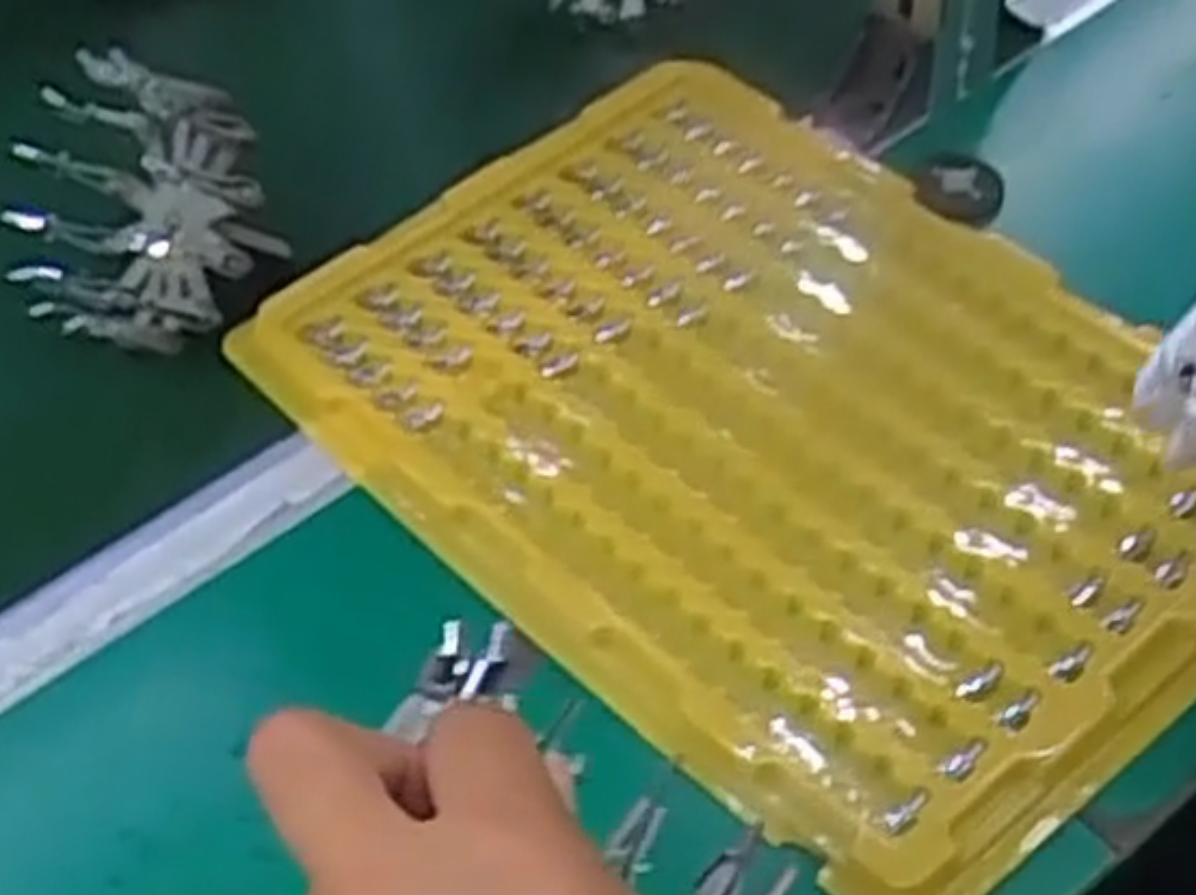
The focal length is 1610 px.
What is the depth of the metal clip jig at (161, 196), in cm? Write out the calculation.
Opposite edges: (120, 48), (120, 348)
Real span: about 12.0 cm
Span in pixels = 348 - 48 = 300 px
Distance from the camera = focal length * real span / span in pixels = 1610 * 12.0 / 300 = 64.4 cm
